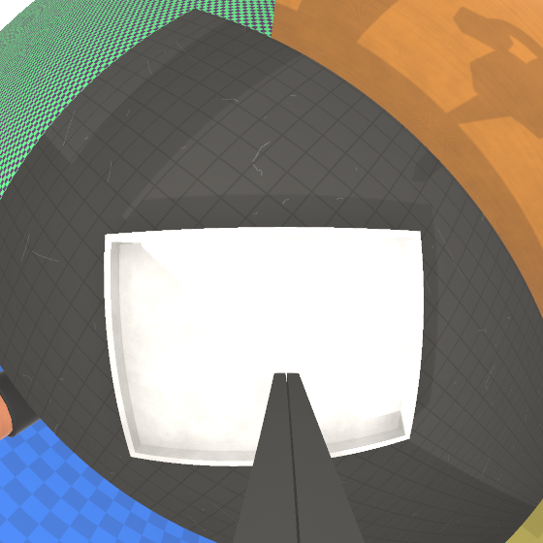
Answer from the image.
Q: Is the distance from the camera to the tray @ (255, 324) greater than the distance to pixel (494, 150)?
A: No
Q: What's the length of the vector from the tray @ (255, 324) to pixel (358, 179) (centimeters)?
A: Between the tray @ (255, 324) and pixel (358, 179), the distance is 16.8 centimeters.
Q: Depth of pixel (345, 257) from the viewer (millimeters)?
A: The depth of pixel (345, 257) is 224 millimeters.
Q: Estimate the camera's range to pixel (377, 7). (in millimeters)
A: The camera is separated from pixel (377, 7) by 238 millimeters.
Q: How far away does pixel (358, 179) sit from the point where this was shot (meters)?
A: The range from the camera to pixel (358, 179) is 0.232 meters.
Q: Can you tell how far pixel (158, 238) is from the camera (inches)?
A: The range from the camera to pixel (158, 238) is 7.7 inches.
